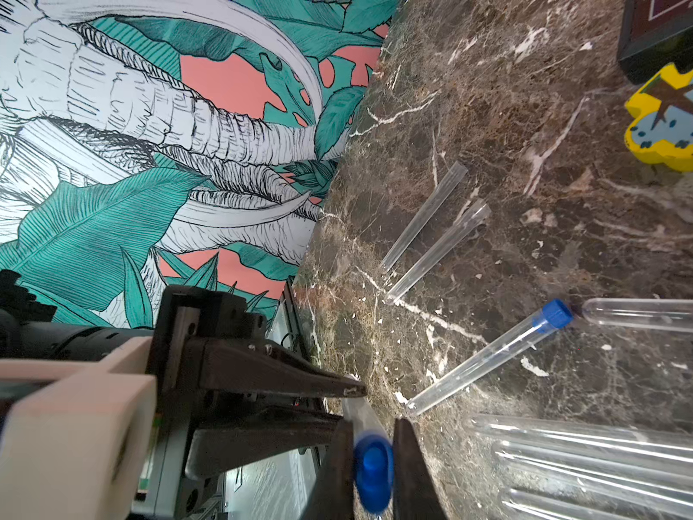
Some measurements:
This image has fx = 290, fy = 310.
At what distance from the camera does the blue stopper at (373, 468) appear? -> 3.0 inches
Nearer to camera: the point at (111, 200), or the point at (653, 160)? -> the point at (653, 160)
Next, the distance between the point at (246, 110) and the blue stopper at (373, 468). -> 25.8 inches
Check whether the point at (246, 110) lies at a greater depth than the point at (571, 228). Reply YES or NO. -> YES
Measure the point at (653, 160) to the point at (111, 200), straight line. -> 30.1 inches
